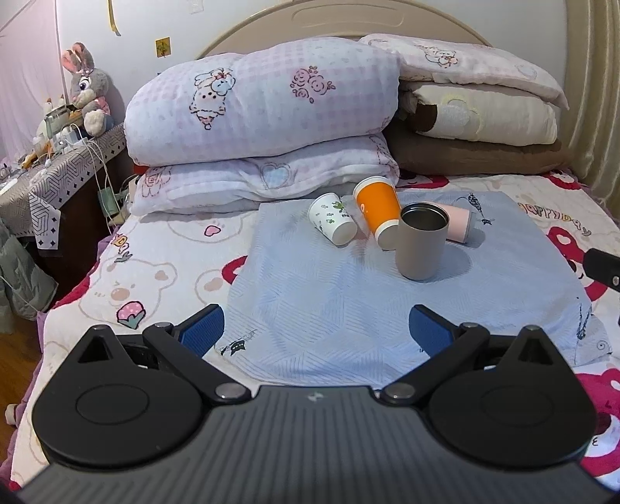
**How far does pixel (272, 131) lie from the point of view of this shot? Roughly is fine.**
0.56 m

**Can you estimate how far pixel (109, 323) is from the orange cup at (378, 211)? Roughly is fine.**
0.52 m

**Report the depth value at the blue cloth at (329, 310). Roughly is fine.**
0.41 m

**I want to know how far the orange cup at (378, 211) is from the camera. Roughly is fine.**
0.50 m

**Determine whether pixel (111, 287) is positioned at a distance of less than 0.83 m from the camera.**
Yes

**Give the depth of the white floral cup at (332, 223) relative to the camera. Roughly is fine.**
0.50 m

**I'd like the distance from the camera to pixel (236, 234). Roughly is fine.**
0.62 m

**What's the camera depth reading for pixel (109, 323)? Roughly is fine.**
0.40 m

